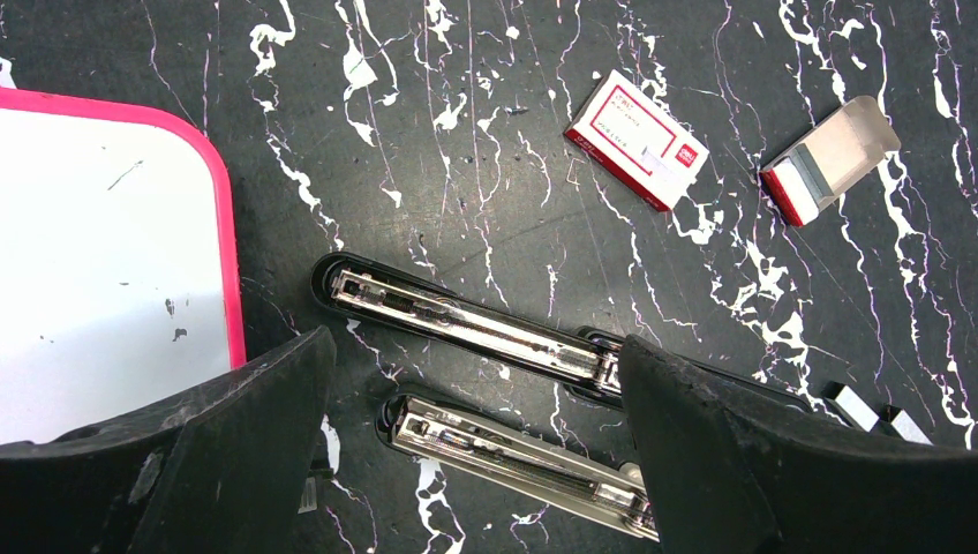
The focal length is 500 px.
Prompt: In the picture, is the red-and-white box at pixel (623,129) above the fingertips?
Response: Yes.

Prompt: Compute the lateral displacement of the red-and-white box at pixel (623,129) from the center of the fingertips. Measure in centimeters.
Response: Roughly 7.5 centimeters right.

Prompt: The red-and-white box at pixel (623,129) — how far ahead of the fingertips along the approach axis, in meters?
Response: Approx. 0.139 meters.

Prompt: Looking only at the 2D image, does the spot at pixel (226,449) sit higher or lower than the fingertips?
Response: In the 2D image, the spot at pixel (226,449) appears lower than the fingertips.

